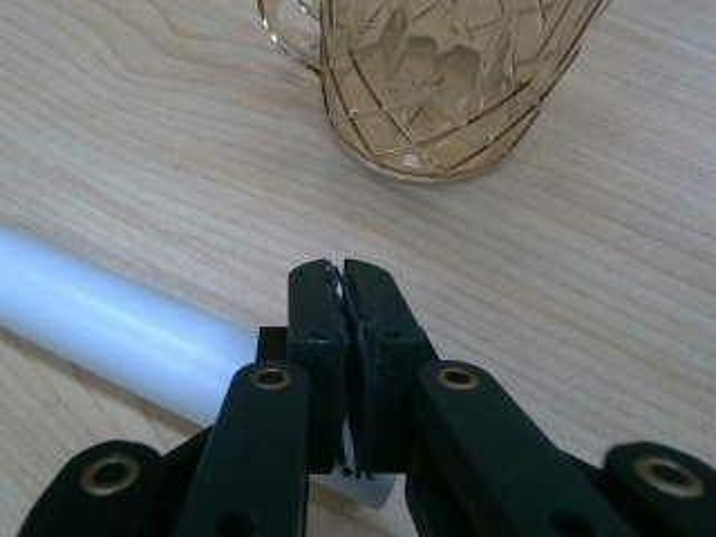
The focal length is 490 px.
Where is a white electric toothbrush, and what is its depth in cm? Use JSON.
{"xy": [45, 296], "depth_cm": 12.5}
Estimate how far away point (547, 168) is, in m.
0.157
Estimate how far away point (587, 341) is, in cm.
13.1
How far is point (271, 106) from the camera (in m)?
0.173
